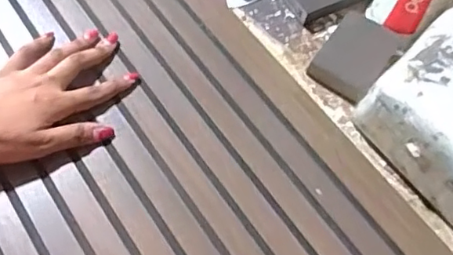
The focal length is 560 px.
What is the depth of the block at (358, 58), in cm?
66.9
